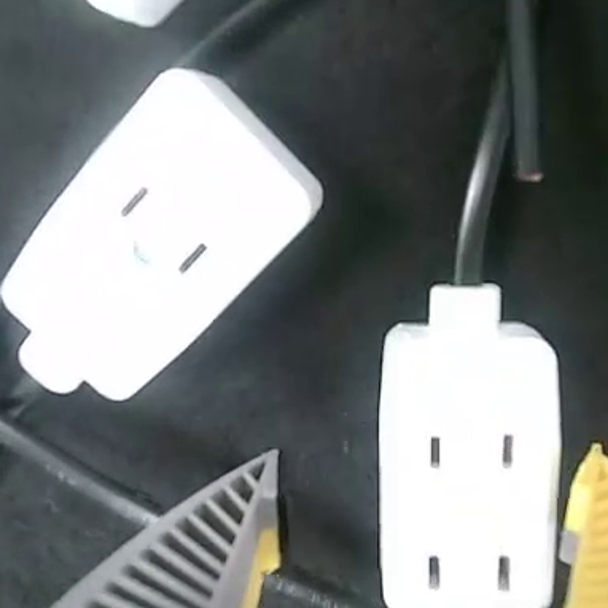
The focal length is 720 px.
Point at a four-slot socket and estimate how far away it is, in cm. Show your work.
Location: (468, 468)
Edge pixels: (379, 451), (559, 451)
Size in pixels = 559 - 379 = 180 px
Real size ≈ 2.8 cm
Distance from the camera = focal length × real size / size in pixels = 720 × 2.8 / 180 = 11.2 cm
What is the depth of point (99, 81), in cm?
12.5
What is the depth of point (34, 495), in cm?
14.5
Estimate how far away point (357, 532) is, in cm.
14.5
